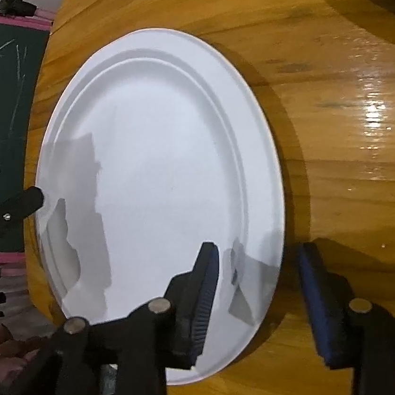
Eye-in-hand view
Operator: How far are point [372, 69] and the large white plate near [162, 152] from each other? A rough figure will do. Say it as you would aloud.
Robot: Twelve centimetres.
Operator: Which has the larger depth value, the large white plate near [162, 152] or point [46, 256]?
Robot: Point [46, 256].
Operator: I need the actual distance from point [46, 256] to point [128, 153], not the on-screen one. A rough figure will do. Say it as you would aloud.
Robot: Thirteen centimetres.
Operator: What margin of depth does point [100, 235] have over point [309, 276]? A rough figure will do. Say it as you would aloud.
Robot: Eleven centimetres.
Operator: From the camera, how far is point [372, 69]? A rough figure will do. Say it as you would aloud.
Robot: Ten centimetres.
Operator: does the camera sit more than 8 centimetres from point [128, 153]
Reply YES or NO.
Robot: YES.
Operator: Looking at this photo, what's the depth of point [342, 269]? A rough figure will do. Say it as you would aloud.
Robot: Eleven centimetres.
